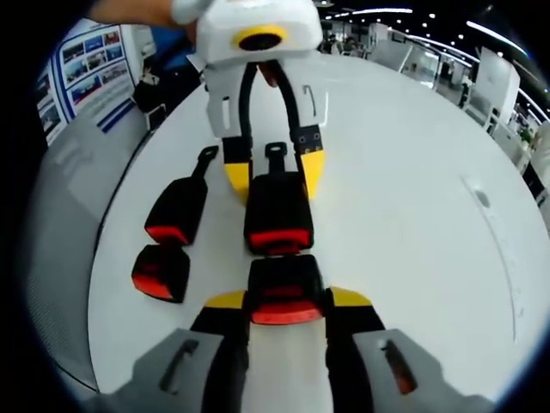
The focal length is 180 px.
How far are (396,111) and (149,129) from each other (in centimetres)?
210.1

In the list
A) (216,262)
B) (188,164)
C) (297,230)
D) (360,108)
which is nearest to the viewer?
(297,230)

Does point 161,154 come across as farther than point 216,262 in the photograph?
Yes

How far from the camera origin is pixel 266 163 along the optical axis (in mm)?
216

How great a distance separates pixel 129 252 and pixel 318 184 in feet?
0.78

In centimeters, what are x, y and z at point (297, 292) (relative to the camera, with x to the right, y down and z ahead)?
(0.9, 4.7, 9.8)

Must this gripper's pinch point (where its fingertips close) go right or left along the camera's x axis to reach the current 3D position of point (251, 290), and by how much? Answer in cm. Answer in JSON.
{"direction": "left", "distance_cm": 2.3}

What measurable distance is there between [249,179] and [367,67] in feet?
3.47

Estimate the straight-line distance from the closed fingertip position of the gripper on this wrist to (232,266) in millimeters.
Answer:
52

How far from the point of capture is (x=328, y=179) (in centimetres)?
19.3

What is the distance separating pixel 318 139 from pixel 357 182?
7.7 cm

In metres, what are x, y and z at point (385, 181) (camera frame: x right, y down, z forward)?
(0.121, -0.035, 0.187)

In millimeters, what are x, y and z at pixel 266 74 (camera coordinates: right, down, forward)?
(-13, -118, 125)

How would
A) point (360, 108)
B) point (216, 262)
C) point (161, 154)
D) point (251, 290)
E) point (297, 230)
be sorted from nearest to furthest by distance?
point (251, 290), point (297, 230), point (216, 262), point (161, 154), point (360, 108)

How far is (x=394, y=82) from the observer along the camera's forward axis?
51.1 cm

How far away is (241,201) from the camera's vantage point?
18.4 centimetres

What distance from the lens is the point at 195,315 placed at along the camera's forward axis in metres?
0.12

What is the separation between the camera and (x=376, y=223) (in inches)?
6.16

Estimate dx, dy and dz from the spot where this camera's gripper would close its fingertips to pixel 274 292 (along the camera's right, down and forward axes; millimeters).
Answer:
(-8, -14, -26)

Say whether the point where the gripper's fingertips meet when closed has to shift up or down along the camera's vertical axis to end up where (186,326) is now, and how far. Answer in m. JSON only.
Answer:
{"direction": "down", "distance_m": 0.034}

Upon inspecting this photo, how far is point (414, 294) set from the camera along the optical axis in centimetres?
11.2

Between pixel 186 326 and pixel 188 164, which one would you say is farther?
pixel 188 164

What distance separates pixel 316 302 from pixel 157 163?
314mm

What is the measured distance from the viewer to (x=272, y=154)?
0.20 metres

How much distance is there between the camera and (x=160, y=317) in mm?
116

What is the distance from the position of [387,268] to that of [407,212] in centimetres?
7.1

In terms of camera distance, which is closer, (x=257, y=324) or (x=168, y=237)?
(x=257, y=324)
